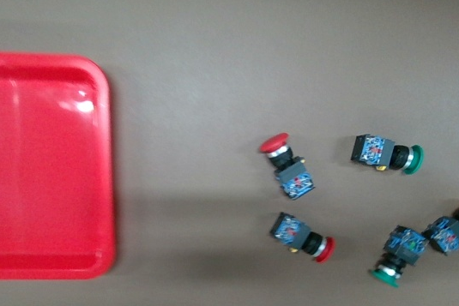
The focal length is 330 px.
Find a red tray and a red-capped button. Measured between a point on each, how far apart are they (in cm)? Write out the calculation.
Red tray: at (27, 193), depth ≈ 41.7 cm
Red-capped button: at (274, 143), depth ≈ 39.3 cm
Difference across the image ≈ 31.2 cm
Depth difference = 41.7 − 39.3 = 2.4 cm
Distance = √(difference across the image² + depth difference²) = √(31.2² + 2.4²) = 31.3 cm
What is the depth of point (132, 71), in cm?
40.2
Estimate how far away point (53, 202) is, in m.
0.420
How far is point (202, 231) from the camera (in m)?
0.439
